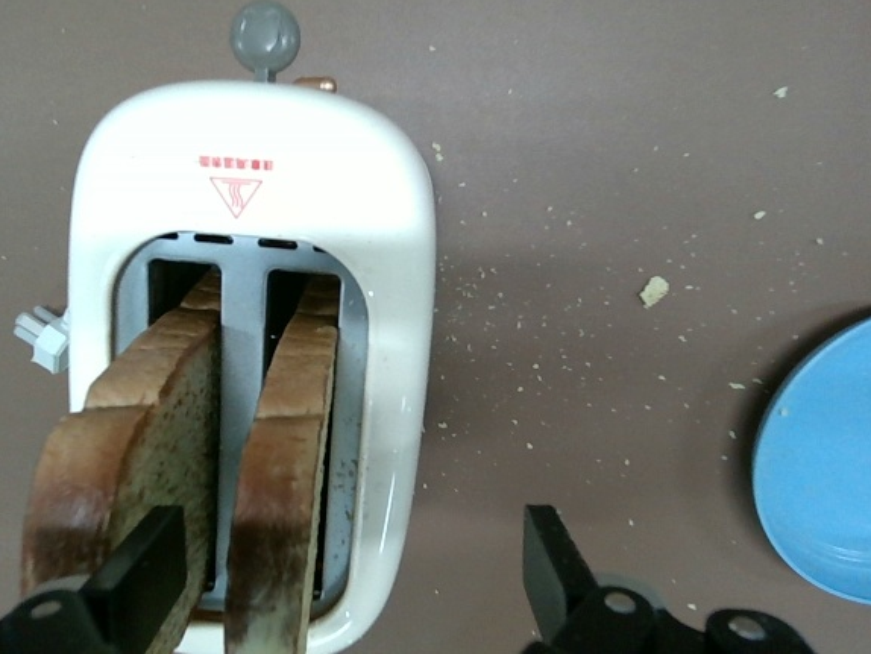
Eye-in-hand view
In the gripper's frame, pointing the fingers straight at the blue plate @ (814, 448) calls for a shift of 11.0 inches right and 2.1 inches down.
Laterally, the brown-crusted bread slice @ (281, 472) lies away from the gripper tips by 0.6 inches left.
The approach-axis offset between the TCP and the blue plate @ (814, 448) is 8.0 inches.
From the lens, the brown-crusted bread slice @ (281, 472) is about 5.5 inches away.
